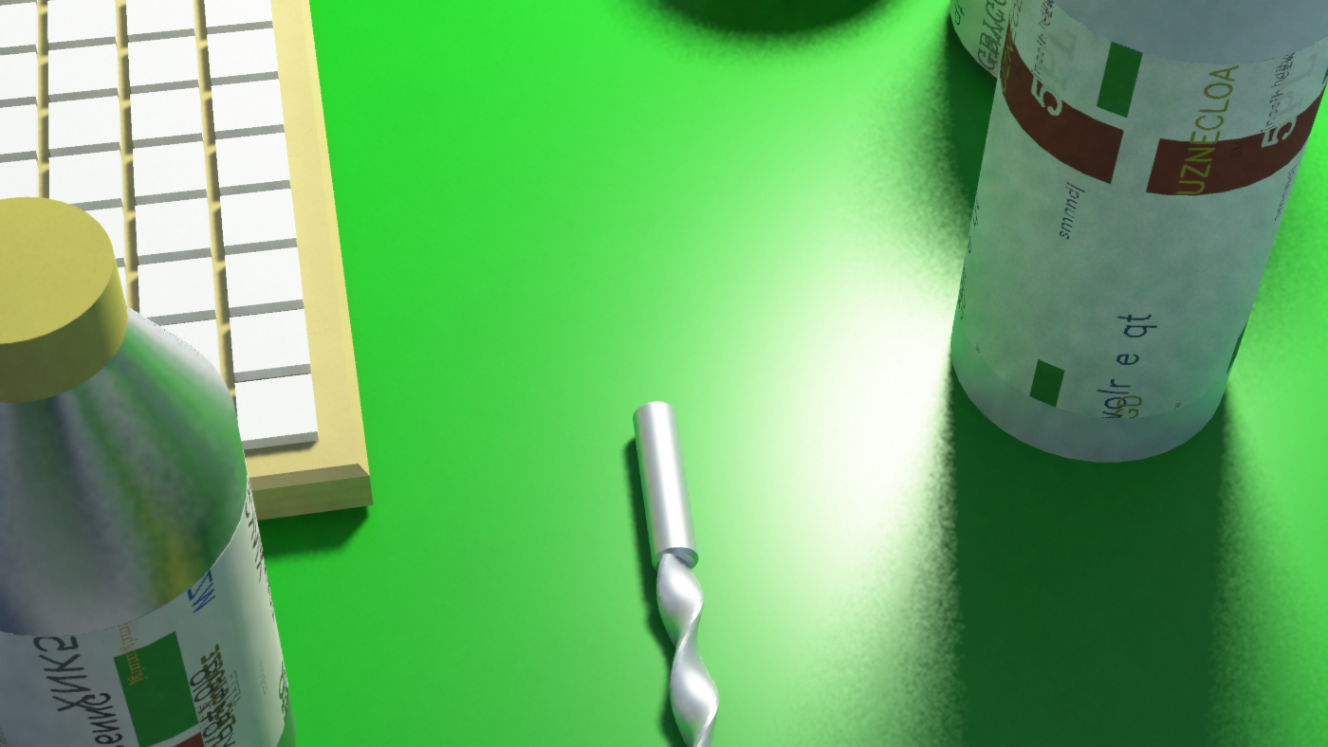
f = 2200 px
Operator: Depth estimate for the spot at pixel [1312, 140], please. (Unit: inches)
Robot: 21.6
Operator: Which is the far one, the spot at pixel [1115, 248] or the spot at pixel [1292, 338]?
Robot: spot at pixel [1292, 338]
Operator: Determine the distance from the spot at pixel [212, 371] to the spot at pixel [1292, 338]. (Unit: inches)
Robot: 10.2
Operator: Let me know the depth of the spot at pixel [212, 371]. (Unit: inches)
Robot: 14.3
Operator: Range to the spot at pixel [990, 434] (inches)?
Robot: 19.0
Operator: Work out how far the spot at pixel [58, 391] is from the camera's viewpoint. (Unit: inches)
Robot: 12.8
Operator: Estimate depth: the spot at pixel [131, 286]. (Unit: inches)
Robot: 19.2
Operator: Could you tell me how far apart the spot at pixel [1312, 140] and the spot at pixel [990, 434] really are (inches)?
Robot: 5.2
